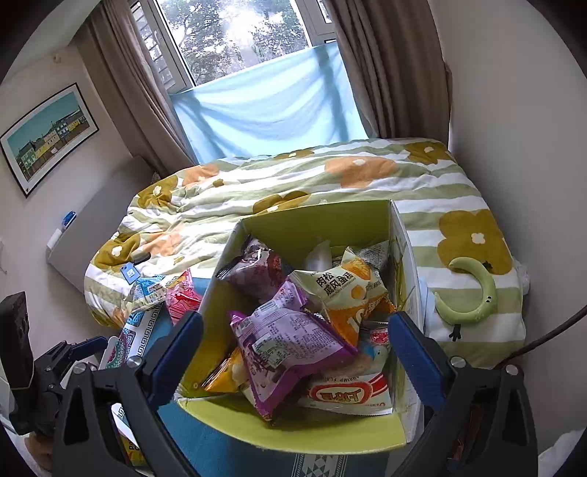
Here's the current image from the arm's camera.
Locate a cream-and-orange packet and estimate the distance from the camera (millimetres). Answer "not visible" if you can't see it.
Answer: (349,290), 214 millimeters
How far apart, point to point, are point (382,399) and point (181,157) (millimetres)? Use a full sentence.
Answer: Between point (382,399) and point (181,157), the distance is 1596 millimeters.
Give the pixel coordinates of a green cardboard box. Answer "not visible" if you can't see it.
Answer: (316,224)
